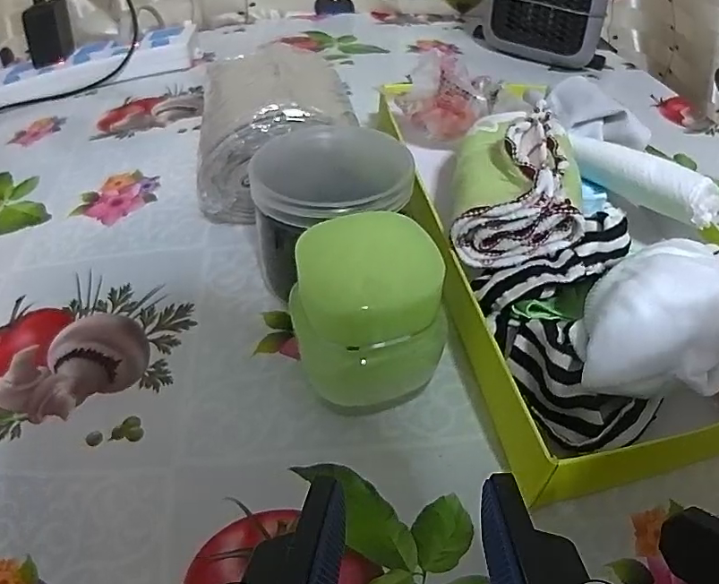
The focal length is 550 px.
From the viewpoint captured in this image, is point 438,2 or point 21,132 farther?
point 438,2

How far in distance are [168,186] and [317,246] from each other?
0.184 metres

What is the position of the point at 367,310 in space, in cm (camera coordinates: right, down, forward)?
(0.2, 0.6, 17.1)

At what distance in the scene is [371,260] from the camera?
0.601 feet

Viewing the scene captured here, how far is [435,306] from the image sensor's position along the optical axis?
0.604ft

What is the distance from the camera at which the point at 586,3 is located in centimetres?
44.3

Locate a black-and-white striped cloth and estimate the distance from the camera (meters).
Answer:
(554,368), 0.189 meters

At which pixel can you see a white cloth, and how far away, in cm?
(666,323), 16.6 cm

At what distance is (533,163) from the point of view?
0.707 feet

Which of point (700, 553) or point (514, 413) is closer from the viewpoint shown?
point (700, 553)

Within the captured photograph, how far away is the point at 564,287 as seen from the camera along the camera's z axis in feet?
0.688

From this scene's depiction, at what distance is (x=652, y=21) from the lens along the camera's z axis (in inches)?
23.21

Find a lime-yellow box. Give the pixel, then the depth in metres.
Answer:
(666, 458), 0.174 metres

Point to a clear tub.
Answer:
(332, 189)

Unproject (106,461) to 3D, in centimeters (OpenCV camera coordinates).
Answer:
(-10.1, 6.4, 19.3)

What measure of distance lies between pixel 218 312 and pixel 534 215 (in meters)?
0.145

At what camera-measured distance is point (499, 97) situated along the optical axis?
11.52 inches

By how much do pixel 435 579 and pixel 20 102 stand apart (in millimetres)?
562

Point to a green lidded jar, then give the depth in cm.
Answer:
(368, 314), 17.2 cm

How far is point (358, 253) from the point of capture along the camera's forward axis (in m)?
0.185

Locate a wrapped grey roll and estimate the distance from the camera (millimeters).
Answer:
[268, 126], 256 millimeters

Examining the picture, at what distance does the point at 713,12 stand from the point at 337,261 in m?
0.610

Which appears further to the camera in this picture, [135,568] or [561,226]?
[561,226]
